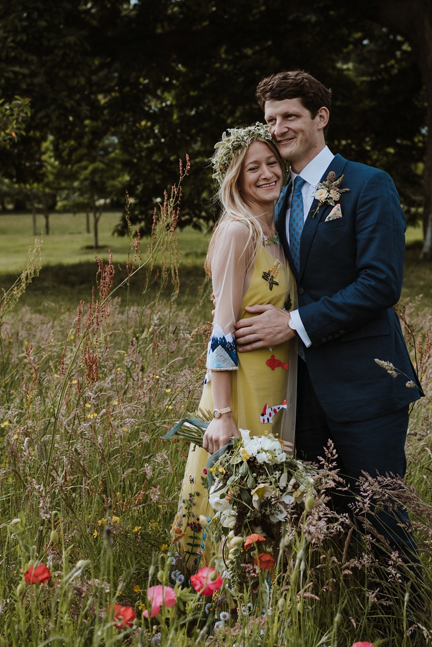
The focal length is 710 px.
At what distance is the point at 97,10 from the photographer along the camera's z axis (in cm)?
1418

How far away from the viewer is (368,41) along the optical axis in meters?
19.2

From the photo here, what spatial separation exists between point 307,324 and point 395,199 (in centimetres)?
55

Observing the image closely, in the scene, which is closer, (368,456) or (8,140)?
(368,456)

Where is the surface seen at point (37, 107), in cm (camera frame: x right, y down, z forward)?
(-285, -346, 1117)

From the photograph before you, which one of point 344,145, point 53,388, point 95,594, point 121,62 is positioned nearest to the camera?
point 95,594

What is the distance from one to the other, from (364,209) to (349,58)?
798 inches

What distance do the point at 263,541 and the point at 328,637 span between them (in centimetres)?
38

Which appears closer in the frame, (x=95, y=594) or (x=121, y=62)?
(x=95, y=594)

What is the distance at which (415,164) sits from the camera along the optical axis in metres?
18.6

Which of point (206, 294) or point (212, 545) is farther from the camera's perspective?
point (206, 294)

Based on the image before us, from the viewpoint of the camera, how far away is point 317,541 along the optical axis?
2.03 meters

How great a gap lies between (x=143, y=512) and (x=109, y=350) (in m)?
1.50

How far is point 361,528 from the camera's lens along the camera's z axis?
9.05ft

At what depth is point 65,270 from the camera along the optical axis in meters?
15.0

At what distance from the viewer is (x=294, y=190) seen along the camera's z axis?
2699mm

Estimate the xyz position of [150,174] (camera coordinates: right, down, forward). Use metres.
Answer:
(-1.45, -3.30, 15.50)

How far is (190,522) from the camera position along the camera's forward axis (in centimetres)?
265

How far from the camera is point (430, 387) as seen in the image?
4177 mm

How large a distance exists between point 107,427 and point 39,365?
156 centimetres

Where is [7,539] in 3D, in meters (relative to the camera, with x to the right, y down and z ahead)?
(-0.72, 0.74, 2.59)

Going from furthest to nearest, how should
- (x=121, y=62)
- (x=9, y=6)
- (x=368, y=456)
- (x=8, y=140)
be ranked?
(x=121, y=62) > (x=9, y=6) > (x=8, y=140) > (x=368, y=456)

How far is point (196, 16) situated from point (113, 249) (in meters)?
12.4
